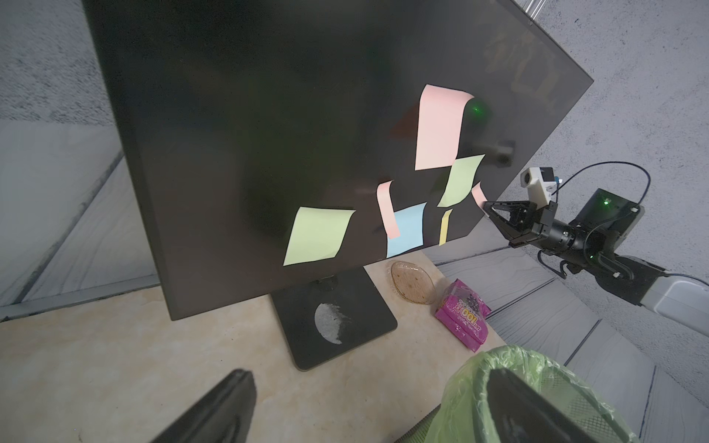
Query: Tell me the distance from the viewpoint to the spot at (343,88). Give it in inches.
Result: Roughly 7.7 in from the viewpoint.
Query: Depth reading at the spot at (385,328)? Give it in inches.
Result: Roughly 21.7 in.
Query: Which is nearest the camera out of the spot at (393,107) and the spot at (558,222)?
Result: Pretty sure it's the spot at (393,107).
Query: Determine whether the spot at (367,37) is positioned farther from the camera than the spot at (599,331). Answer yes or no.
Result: no
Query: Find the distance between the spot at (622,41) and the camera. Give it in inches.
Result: The spot at (622,41) sits about 20.4 in away.
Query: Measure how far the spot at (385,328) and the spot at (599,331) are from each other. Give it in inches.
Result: Around 21.4 in, point to point.
